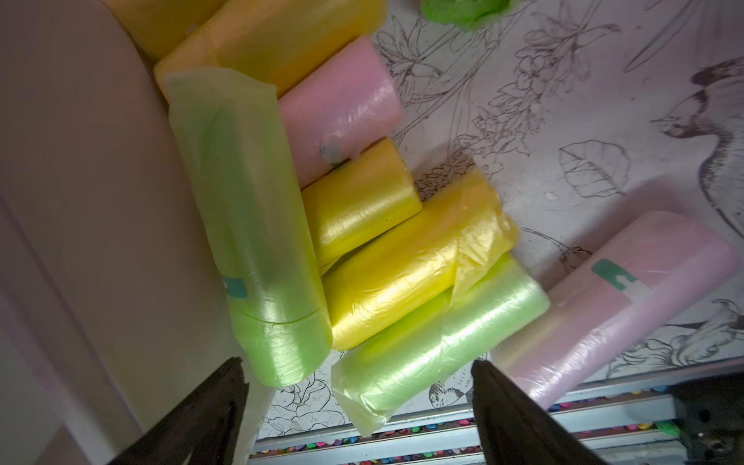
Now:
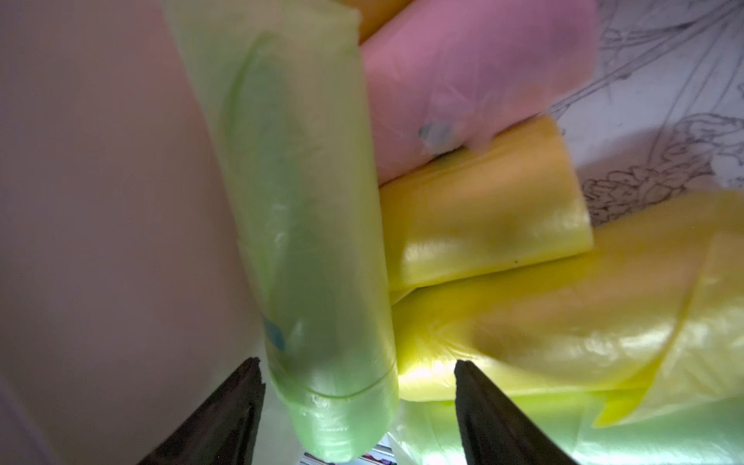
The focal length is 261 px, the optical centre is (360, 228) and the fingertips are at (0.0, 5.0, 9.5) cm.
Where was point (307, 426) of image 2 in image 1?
[268, 356]
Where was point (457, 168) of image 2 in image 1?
[344, 171]
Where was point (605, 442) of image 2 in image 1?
[454, 325]
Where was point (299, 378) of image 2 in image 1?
[257, 315]
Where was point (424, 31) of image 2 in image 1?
[315, 96]
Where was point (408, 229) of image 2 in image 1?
[323, 212]
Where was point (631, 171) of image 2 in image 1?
[441, 167]
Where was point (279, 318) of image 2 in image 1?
[243, 272]
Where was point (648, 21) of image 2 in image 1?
[429, 90]
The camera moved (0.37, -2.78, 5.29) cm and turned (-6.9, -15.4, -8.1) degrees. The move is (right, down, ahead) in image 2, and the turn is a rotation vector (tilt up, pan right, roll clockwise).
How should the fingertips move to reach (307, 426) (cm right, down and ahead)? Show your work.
Same point in image 1: (268, 356)
Lens distortion: small
Without the rotation = (268, 356) rotated by (6.9, 15.4, 8.1) degrees = (331, 305)
Disparity in y = 305 - 426 = -121 px
Pixels from centre = 305 - 228 = 77 px
Depth = (focal length * move down - pixels from centre * move ahead) / disparity = (261 * (-2.78) - 77 * 5.29) / (-121) = (-725.58 - 407.33) / (-121) = -1132.91 / (-121) = 9.4 cm
Right of the camera ~ -1.9 cm
Down from the camera ~ 6.7 cm
Offset = (right, down, depth) - fingertips = (-1.9, 6.7, 9.4) - (0.0, 5.0, 9.5) = (-1.9, 1.7, -0.1) cm
Would closing now pinch that exact spot? maybe
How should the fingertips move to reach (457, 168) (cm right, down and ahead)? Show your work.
Same point in image 1: (344, 171)
Lens distortion: small, but non-square pixels can throw off triangulation
Estimated depth ~ 9.2 cm
Right of the camera = (x - centre x) * depth / focal length = (457 - 360) * 9.2 / 261 = 3.4 cm
Down from the camera = (y - centre y) * depth / focal length = (168 - 228) * 9.2 / 261 = -2.1 cm
Offset = (right, down, depth) - fingertips = (3.4, -2.1, 9.2) - (0.0, 5.0, 9.5) = (3.4, -7.1, -0.3) cm
Would closing now pinch that exact spot? no
